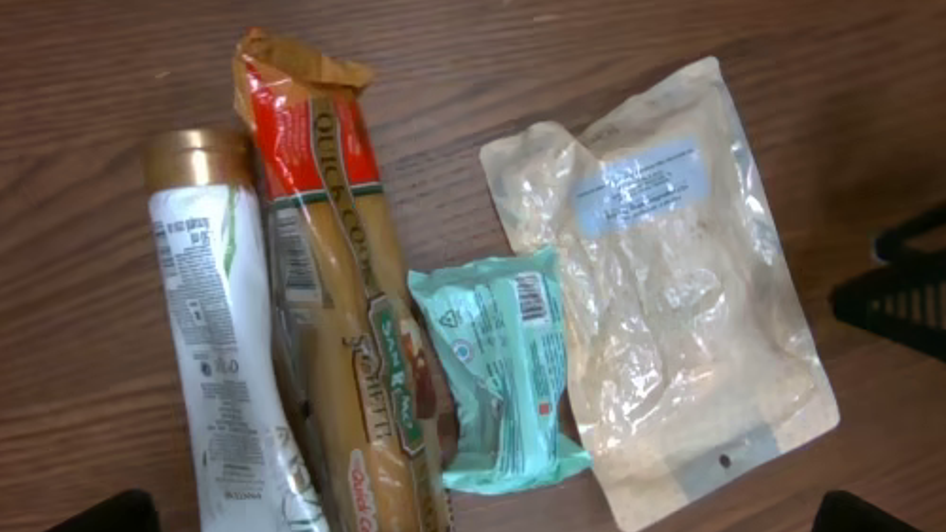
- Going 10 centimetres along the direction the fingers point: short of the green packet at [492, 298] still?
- yes
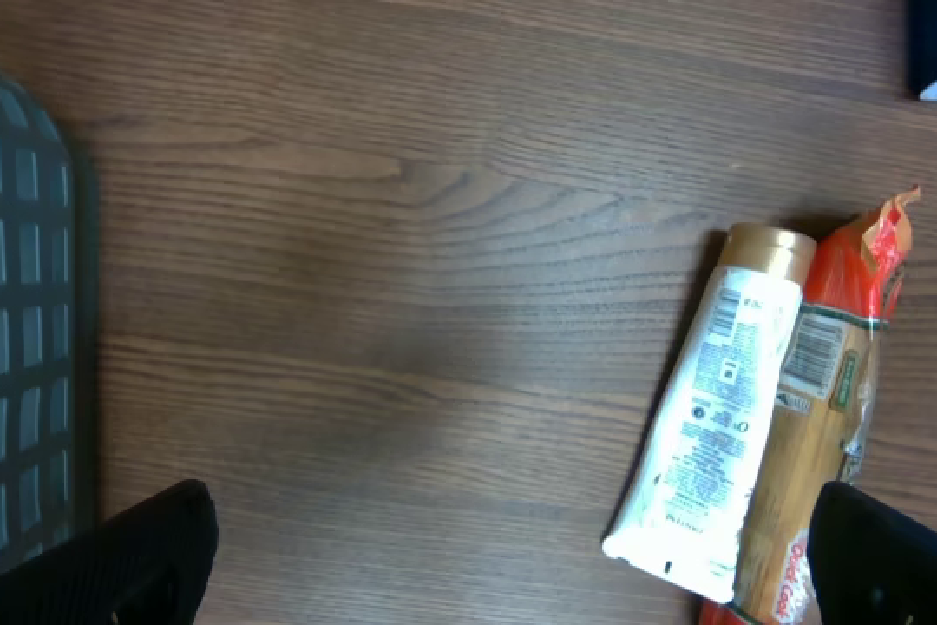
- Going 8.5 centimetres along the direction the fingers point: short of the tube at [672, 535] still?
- yes
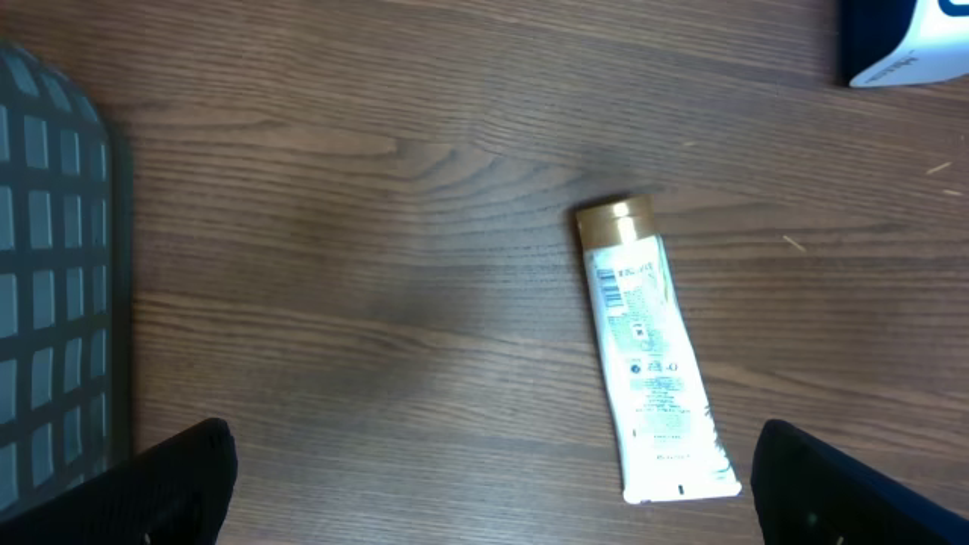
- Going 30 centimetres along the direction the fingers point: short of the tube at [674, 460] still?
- no
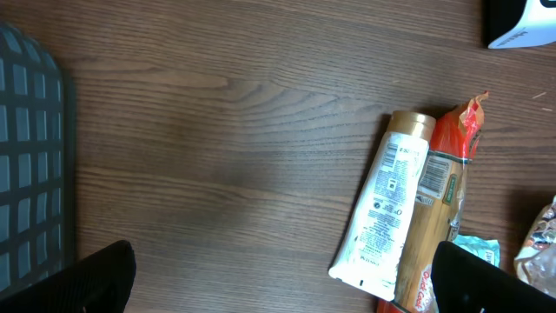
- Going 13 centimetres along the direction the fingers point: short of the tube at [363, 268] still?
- yes
